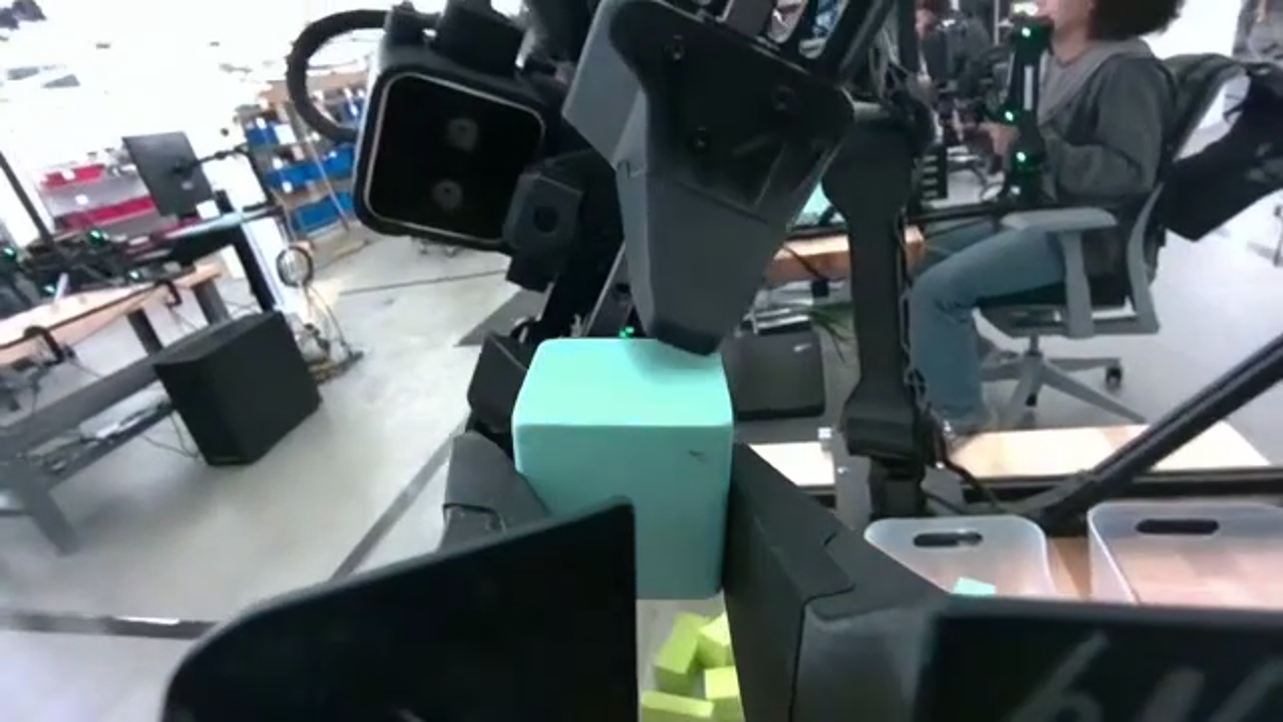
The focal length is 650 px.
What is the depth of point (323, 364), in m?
3.972
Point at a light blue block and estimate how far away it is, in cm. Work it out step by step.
Pixel: (622, 418)
Edges: (520, 469), (728, 469)
Size in the image = 728 − 520 = 208 px
True size ≈ 2.9 cm
Depth = focal length × true size ÷ size in the image = 650 × 2.9 ÷ 208 = 9.1 cm
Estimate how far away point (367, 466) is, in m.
2.881
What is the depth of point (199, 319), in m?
3.758
